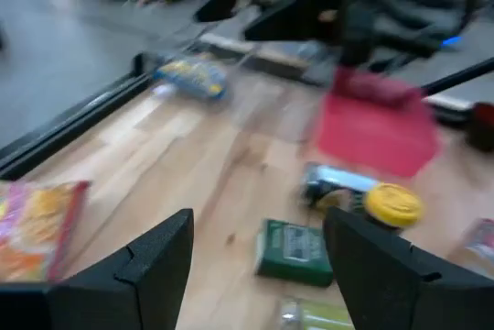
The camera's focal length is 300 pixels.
If the yellow-lidded jar were pushed sideways toward the image's middle, would it go right or left?
Answer: Left
Looking at a transparency of this image from its reverse side, is the yellow-lidded jar to the right or left?
Answer: Left
